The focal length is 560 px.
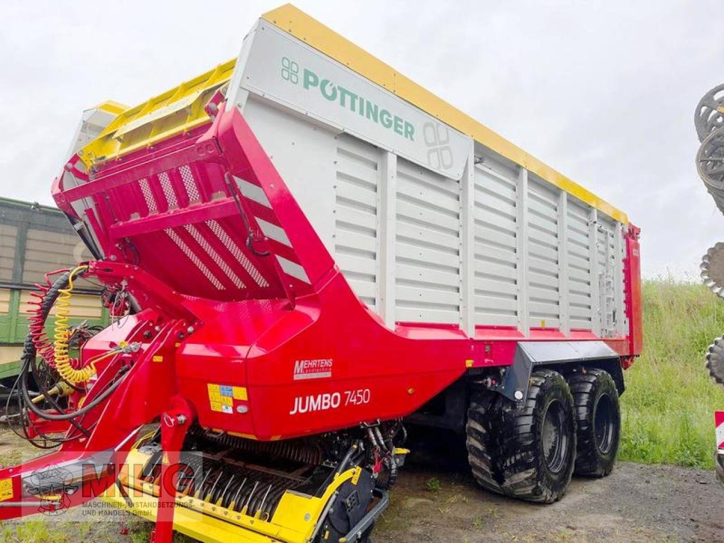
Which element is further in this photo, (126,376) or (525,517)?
(525,517)

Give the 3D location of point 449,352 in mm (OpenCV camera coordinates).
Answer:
(556, 513, 3545)

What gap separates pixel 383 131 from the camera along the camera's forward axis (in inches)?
129

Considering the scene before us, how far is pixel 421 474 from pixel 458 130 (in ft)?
10.4

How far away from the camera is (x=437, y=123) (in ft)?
12.1

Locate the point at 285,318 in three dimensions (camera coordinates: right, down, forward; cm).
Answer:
(-37, 22, 271)

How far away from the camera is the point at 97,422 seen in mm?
2922

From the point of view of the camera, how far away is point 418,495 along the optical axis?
4.63 m

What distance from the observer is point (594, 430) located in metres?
5.34

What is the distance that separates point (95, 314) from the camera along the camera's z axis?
7.33 metres

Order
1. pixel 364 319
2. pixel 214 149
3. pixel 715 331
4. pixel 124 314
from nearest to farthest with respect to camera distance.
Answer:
pixel 214 149
pixel 364 319
pixel 124 314
pixel 715 331

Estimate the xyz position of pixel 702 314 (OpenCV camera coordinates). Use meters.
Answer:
(7.34, 0.93, 12.09)

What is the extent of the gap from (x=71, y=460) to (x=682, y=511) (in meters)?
4.42

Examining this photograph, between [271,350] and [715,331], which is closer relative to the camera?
[271,350]

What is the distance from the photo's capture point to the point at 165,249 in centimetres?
328

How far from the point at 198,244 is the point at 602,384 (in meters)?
4.16

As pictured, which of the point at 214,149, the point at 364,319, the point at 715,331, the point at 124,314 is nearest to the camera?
the point at 214,149

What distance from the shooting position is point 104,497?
3.44 meters

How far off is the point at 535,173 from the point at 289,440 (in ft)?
9.90

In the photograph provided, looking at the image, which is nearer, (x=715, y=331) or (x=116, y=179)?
(x=116, y=179)

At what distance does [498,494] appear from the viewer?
4.59 metres

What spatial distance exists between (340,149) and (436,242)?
98 cm

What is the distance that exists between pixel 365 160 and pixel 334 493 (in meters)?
1.81
